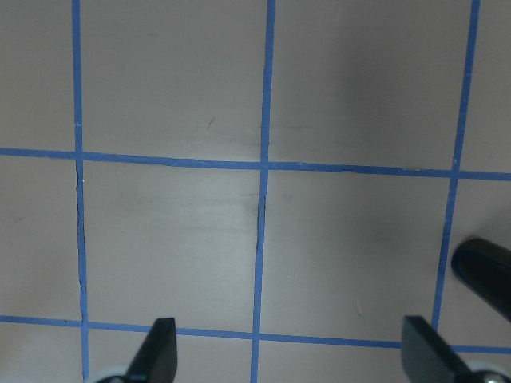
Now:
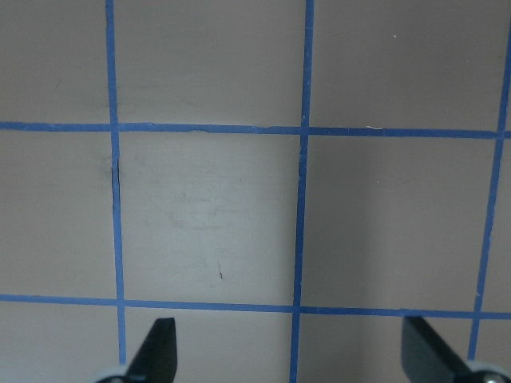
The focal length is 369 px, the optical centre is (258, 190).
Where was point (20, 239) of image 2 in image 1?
[160, 271]
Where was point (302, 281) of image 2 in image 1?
[439, 320]
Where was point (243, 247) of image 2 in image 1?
[383, 286]
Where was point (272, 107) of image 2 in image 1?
[424, 150]
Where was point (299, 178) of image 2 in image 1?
[446, 220]
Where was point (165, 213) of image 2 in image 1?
[308, 250]
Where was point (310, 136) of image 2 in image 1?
[459, 180]
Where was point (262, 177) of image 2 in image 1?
[408, 218]
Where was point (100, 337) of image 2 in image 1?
[232, 368]
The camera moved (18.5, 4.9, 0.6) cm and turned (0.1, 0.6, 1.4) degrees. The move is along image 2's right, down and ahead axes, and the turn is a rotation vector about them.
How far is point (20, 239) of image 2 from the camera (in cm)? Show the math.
In image 1: (160, 271)
Lens distortion: small
Corrected for the turn = (160, 271) rotated by (-0.1, -0.6, -1.4) degrees = (158, 274)
Parallax in x = 158 - 20 = 138 px
Pixels from centre = 158 - 258 = -100 px
Depth = (focal length * move right - pixels from centre * move ahead) / parallax = (369 * 18.5 - (-100) * 0.6) / 138 = (6826.5 - (-60)) / 138 = 6886.5 / 138 = 49.9 cm
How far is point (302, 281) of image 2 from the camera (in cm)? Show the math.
In image 1: (439, 320)
Lens distortion: small
Corrected for the turn = (439, 320) rotated by (-0.1, -0.6, -1.4) degrees = (437, 316)
Parallax in x = 437 - 302 = 135 px
Pixels from centre = 437 - 258 = 179 px
Depth = (focal length * move right - pixels from centre * move ahead) / parallax = (369 * 18.5 - 179 * 0.6) / 135 = (6826.5 - 107.4) / 135 = 6719.1 / 135 = 49.8 cm
